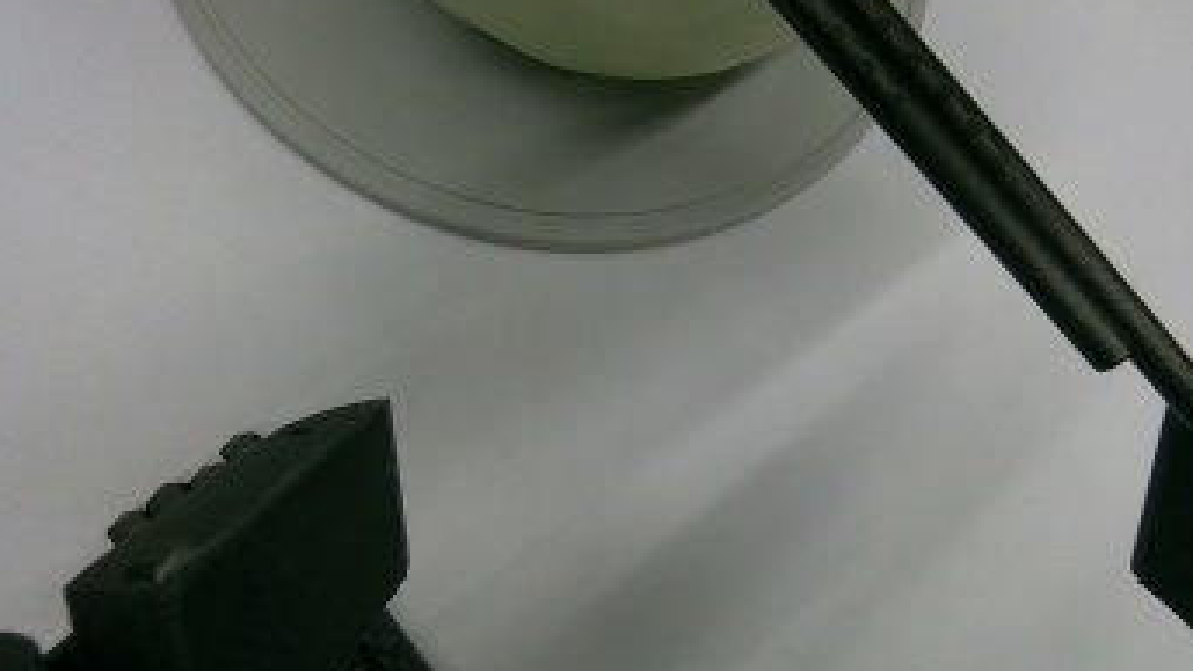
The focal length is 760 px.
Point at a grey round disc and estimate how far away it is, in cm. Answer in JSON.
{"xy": [540, 158], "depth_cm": 14.3}
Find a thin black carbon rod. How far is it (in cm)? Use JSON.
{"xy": [1006, 213], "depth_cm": 6.9}
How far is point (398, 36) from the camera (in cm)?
14.2
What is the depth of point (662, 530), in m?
0.138
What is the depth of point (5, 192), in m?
0.128
